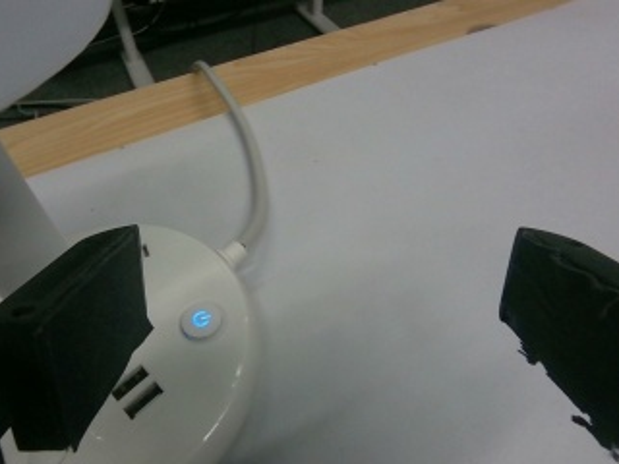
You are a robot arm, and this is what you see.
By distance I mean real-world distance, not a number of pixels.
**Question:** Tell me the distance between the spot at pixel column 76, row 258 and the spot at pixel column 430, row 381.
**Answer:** Roughly 6 inches.

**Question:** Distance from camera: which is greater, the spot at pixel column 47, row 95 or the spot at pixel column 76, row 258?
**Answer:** The spot at pixel column 47, row 95.

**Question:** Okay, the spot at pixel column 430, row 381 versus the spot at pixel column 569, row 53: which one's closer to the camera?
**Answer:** The spot at pixel column 430, row 381.

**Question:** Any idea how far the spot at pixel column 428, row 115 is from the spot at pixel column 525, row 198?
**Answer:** Roughly 3 inches.

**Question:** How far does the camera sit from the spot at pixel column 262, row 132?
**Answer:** Roughly 11 inches.

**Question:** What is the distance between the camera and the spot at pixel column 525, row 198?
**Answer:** Roughly 10 inches.

